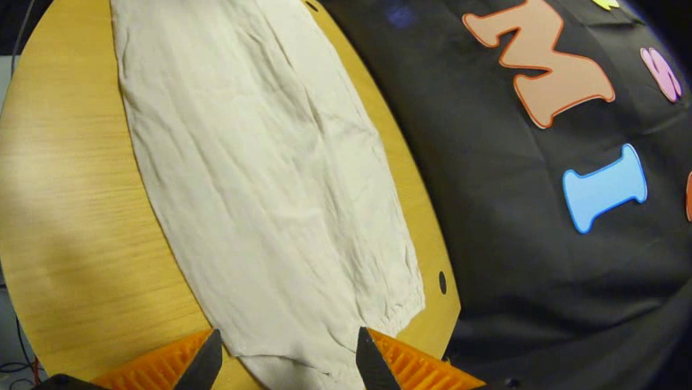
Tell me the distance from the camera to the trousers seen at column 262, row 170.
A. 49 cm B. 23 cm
B
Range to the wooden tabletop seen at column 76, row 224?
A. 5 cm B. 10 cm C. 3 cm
B
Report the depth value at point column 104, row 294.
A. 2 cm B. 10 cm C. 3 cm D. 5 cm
B
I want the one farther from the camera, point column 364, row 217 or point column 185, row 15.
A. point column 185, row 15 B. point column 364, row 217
B
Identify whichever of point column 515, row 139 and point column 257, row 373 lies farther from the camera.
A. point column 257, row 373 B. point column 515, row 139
B
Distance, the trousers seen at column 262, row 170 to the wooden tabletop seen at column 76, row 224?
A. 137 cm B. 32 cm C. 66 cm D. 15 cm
D
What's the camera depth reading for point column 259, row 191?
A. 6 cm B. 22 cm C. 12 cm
B
